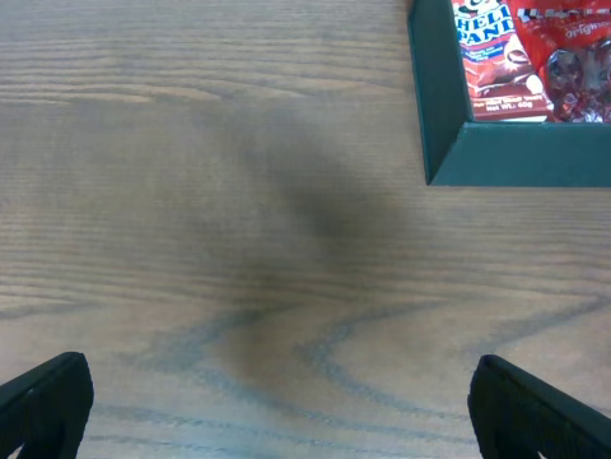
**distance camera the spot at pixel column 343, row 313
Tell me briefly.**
Approximately 11.4 inches.

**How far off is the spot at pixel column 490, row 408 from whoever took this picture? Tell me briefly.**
About 3.5 inches.

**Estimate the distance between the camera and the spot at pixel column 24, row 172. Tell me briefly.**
Close to 12.9 inches.

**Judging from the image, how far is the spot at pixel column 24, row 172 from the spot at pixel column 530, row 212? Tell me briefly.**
That's roughly 15.9 inches.

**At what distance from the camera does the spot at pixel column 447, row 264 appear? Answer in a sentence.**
The camera is 11.9 inches from the spot at pixel column 447, row 264.

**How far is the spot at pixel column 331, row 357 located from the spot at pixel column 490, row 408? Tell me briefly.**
I'd say 7.7 inches.

